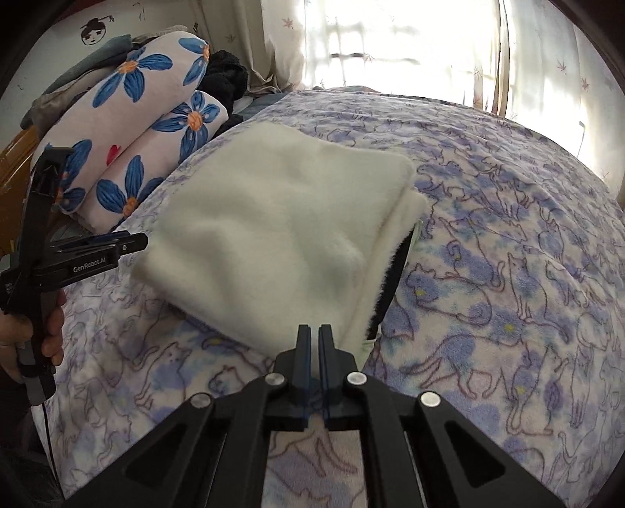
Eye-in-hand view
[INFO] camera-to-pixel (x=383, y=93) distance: 0.80 meters
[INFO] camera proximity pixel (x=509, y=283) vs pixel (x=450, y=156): pixel (x=509, y=283)
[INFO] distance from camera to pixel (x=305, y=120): 0.59 meters
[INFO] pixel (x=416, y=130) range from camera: 0.49 meters
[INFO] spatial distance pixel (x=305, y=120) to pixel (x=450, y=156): 0.41 meters
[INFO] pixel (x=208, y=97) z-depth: 0.61 meters
